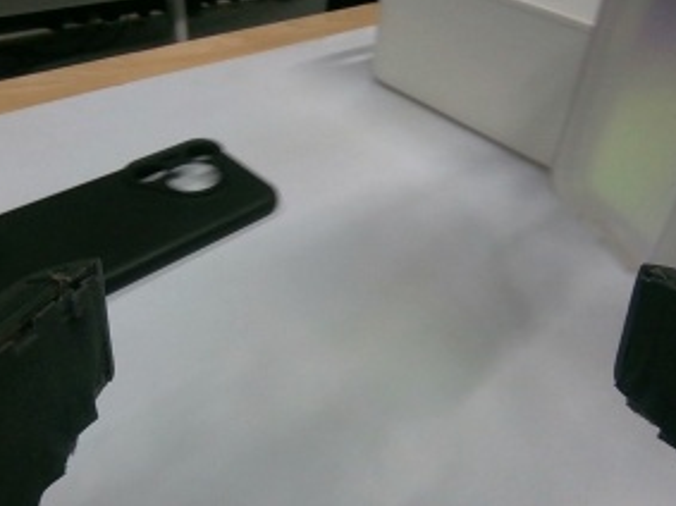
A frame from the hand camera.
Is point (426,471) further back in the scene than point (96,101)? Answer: no
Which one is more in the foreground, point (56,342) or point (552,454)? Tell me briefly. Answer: Point (56,342), I think.
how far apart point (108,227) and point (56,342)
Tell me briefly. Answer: Best guess: 19.7 centimeters.
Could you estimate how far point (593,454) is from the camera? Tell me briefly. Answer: About 20.6 centimeters from the camera.
